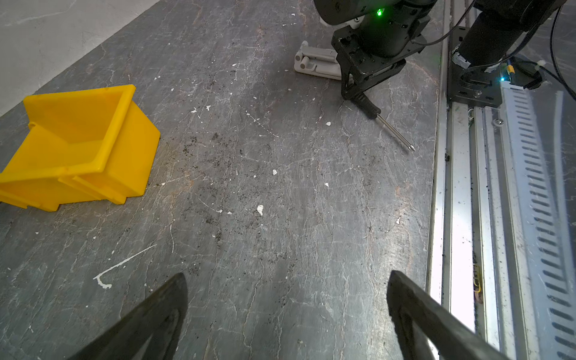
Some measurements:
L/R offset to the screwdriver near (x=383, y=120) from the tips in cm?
14.7 to the right

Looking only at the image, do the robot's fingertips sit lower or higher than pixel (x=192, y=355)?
higher

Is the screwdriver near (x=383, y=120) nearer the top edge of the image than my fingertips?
yes

